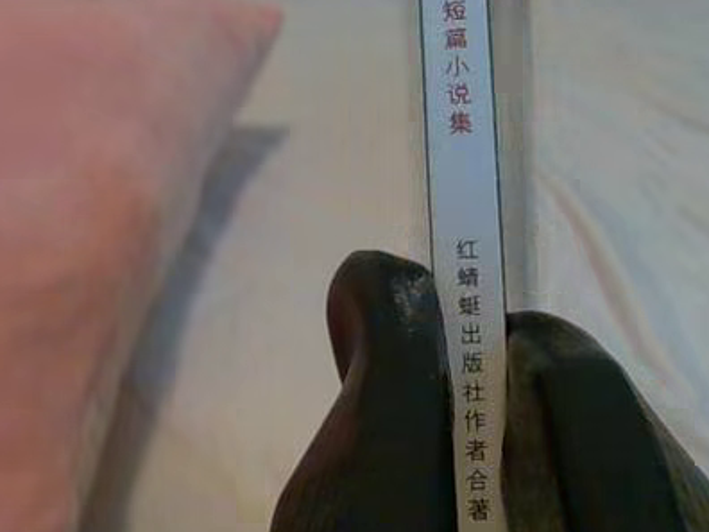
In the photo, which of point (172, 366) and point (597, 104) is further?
point (597, 104)

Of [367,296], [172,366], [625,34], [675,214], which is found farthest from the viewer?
[625,34]

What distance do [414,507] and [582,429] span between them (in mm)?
18

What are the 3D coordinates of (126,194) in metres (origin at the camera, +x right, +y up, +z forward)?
(-0.091, 0.029, 0.301)

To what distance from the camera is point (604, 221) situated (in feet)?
1.397

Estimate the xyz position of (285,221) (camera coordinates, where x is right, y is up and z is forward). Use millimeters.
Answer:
(-41, 26, 440)

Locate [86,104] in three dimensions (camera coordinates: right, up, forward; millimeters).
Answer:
(-112, 68, 318)

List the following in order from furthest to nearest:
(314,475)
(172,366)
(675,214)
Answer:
(675,214), (172,366), (314,475)

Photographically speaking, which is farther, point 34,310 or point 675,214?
point 675,214

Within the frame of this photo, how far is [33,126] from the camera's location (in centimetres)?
29.5

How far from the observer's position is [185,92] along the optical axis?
14.65 inches

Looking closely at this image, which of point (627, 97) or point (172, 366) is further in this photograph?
point (627, 97)

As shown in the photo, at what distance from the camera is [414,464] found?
0.208ft

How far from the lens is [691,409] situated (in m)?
0.305

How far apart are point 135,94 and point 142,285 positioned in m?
0.099

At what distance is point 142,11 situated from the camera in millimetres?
386

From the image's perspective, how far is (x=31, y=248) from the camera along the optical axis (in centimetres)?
25.4

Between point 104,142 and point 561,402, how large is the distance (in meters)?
0.276

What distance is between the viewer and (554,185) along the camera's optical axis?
18.22 inches

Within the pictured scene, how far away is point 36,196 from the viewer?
0.888 ft

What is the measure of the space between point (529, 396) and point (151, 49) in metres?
0.339

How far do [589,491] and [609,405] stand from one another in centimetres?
1.1

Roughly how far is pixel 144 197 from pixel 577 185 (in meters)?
0.276
